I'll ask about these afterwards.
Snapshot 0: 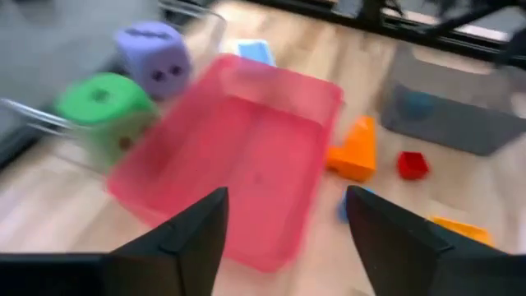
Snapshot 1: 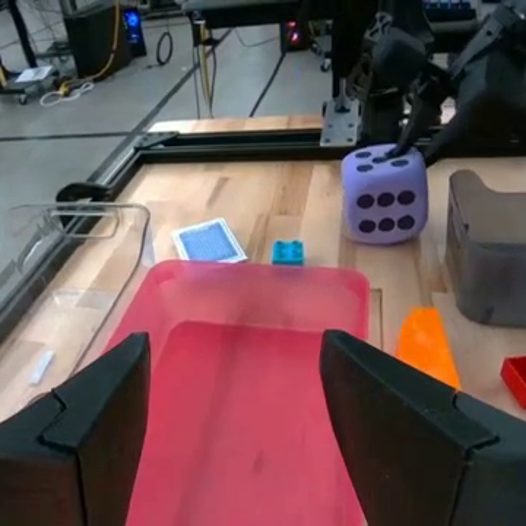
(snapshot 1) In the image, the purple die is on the right.
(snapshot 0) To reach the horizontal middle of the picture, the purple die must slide right.
